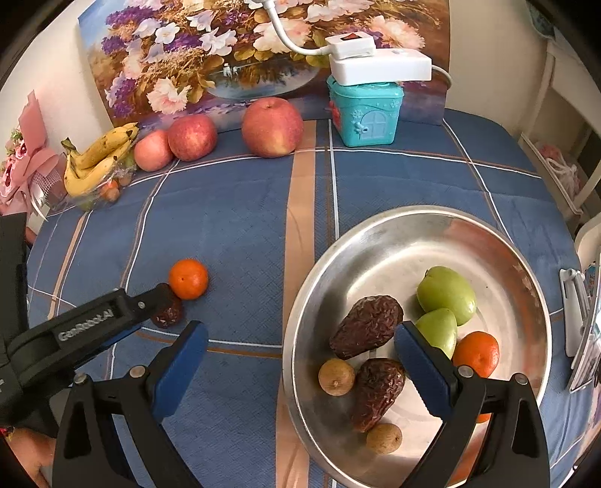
In the real scene, the steel plate near (x=394, y=232) and the surface at (x=196, y=264) are separated by 0.168 m, point to point.
In the real scene, the surface at (x=148, y=184) and the surface at (x=422, y=291) are separated by 0.376 m, point to point.
In the real scene, the surface at (x=200, y=409) and the surface at (x=175, y=417) are separated by 0.030 m, point to point.
